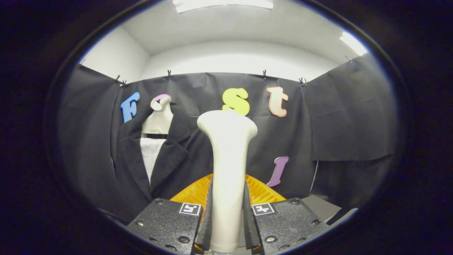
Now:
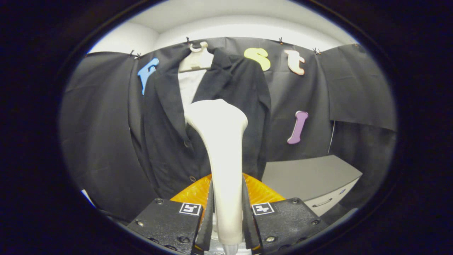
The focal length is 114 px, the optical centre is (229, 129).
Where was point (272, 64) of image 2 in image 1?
[252, 108]
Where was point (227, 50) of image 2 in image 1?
[205, 90]
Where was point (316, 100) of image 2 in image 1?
[299, 141]
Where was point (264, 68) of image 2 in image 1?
[242, 113]
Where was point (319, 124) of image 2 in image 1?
[301, 165]
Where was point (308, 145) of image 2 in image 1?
[289, 187]
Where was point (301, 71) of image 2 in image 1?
[283, 112]
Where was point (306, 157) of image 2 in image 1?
hidden
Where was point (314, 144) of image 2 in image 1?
[296, 185]
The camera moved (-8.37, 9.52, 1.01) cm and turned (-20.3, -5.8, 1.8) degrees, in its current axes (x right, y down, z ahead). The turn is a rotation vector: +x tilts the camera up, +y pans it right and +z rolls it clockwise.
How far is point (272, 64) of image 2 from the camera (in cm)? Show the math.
In image 1: (252, 108)
Lens distortion: too large to triangulate
Estimated depth ≈ 65.6 cm
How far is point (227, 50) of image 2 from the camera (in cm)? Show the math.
In image 1: (205, 90)
Lens distortion: too large to triangulate
Estimated depth ≈ 61.9 cm
